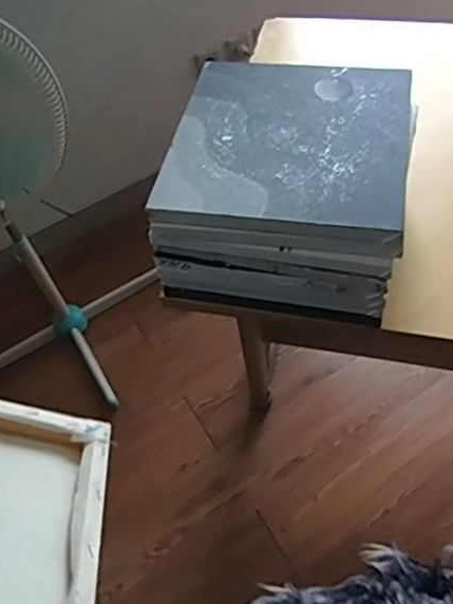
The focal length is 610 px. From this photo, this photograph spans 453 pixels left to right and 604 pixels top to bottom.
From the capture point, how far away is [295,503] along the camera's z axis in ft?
4.74

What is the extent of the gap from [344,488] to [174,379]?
19.69 inches

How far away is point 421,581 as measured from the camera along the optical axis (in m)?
0.46

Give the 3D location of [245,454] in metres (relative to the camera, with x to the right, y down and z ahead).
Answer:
(0.047, 0.365, 1.510)

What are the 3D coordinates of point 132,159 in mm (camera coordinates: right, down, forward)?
(-274, -415, 1752)

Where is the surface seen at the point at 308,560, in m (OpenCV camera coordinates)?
(0.183, 0.566, 1.399)

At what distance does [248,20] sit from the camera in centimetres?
165.7

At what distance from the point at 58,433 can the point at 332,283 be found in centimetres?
36.4

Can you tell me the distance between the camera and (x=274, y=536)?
141.0 centimetres

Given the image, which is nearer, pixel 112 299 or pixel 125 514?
pixel 125 514

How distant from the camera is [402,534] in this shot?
140.4 centimetres

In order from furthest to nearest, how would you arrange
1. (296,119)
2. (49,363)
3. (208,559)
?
(49,363), (208,559), (296,119)

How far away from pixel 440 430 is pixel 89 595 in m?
1.22

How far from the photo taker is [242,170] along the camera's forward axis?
0.73m

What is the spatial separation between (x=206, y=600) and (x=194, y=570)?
2.40 inches

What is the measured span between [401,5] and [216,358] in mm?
1228

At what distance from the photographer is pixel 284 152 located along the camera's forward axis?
745mm

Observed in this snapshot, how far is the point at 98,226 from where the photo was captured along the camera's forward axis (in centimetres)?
172.7

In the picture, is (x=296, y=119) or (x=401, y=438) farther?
(x=401, y=438)

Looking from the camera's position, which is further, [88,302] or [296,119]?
[88,302]

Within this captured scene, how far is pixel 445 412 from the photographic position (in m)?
1.49

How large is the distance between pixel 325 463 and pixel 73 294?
82.2cm

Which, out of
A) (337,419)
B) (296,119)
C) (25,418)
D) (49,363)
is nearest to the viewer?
(25,418)
